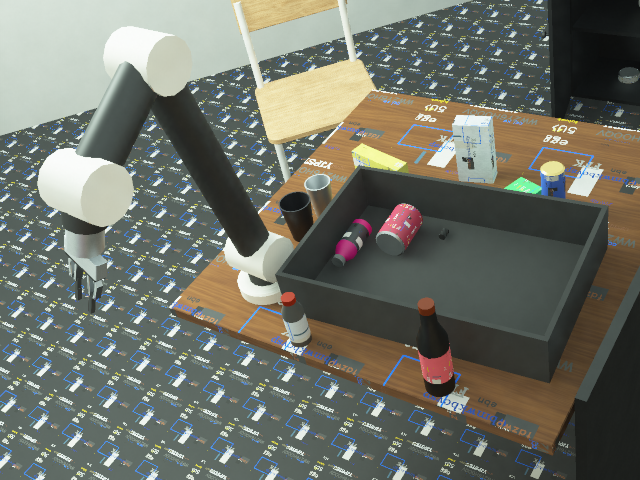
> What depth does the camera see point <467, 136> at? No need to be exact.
Maybe 205 centimetres.
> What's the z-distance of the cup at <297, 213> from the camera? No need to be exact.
It's 202 centimetres away.
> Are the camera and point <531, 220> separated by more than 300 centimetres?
no
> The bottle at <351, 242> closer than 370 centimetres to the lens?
yes
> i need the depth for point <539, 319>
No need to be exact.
175 centimetres, roughly.
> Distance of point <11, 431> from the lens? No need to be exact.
Close to 288 centimetres.
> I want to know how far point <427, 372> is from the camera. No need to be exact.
About 162 centimetres.
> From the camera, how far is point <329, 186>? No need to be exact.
209 centimetres, roughly.
